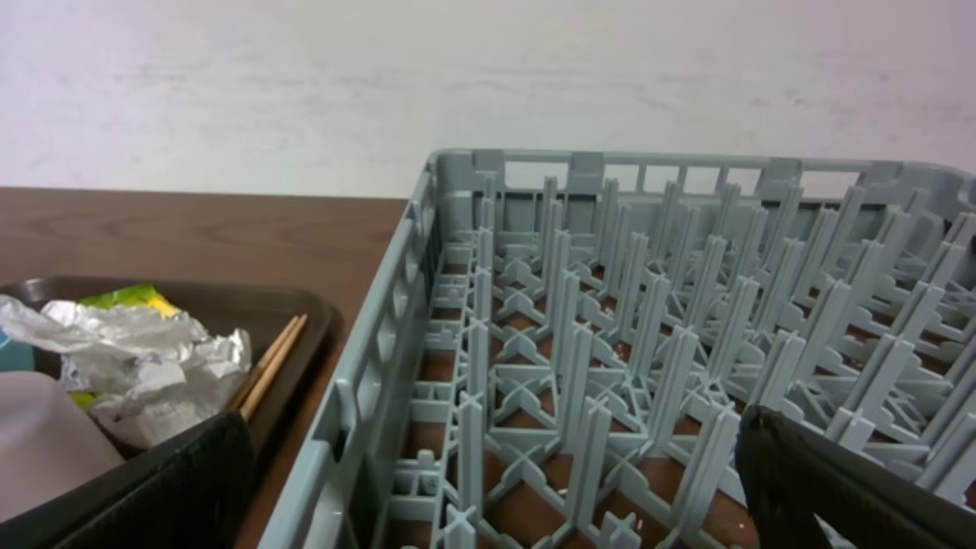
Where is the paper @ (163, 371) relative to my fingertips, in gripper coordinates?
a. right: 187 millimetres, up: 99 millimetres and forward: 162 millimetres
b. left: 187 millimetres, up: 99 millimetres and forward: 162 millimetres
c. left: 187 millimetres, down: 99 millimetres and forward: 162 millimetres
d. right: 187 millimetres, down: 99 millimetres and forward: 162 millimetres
c
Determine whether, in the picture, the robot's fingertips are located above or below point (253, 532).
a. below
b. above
b
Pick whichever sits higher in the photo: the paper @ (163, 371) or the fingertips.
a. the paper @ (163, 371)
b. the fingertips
a
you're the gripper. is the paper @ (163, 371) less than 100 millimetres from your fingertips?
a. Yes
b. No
b
